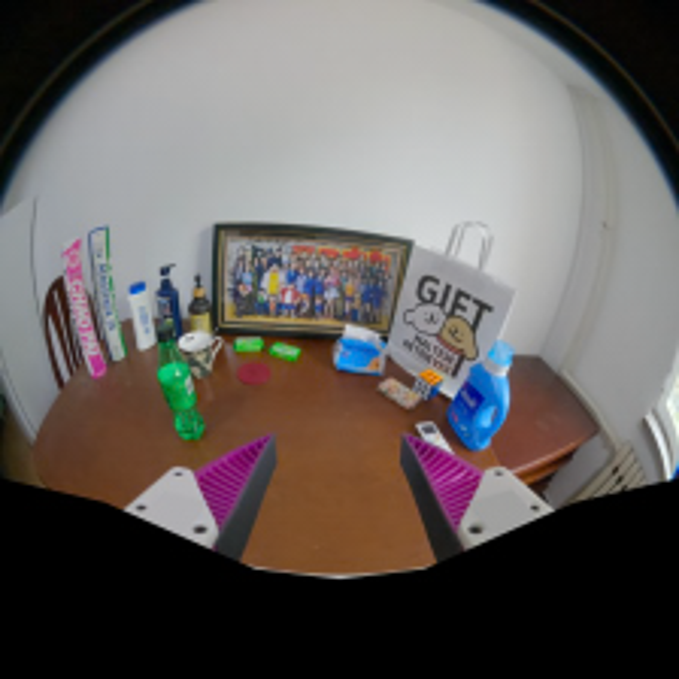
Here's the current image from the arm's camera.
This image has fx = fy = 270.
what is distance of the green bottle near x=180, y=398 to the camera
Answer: roughly 15.4 in
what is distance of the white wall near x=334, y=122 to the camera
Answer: roughly 23.7 in
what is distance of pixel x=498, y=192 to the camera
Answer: roughly 29.1 in
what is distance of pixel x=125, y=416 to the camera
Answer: roughly 17.3 in
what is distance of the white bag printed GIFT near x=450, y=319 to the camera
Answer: roughly 25.1 in
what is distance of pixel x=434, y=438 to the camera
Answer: roughly 21.2 in
